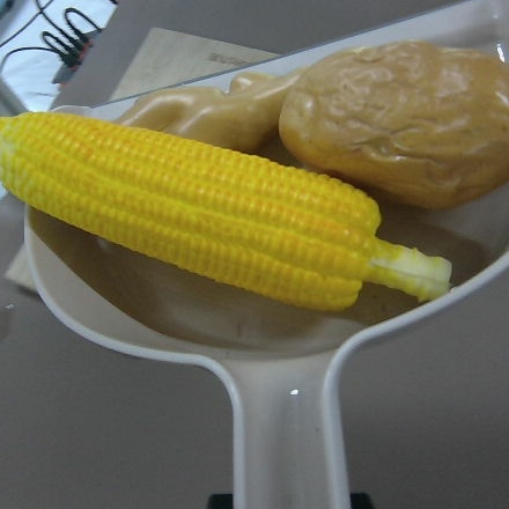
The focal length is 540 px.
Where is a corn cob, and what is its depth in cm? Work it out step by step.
Position in the image: (256, 225)
Edges: (183, 268), (218, 147)
Size in the image = sqrt((218 - 183)**2 + (268 - 147)**2) = 126 px
Real size ~ 4.2 cm
Depth = focal length * real size / size in the image = 540 * 4.2 / 126 = 18.0 cm
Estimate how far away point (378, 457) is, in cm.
43.8
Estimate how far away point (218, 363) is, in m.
0.14
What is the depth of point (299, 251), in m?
0.17
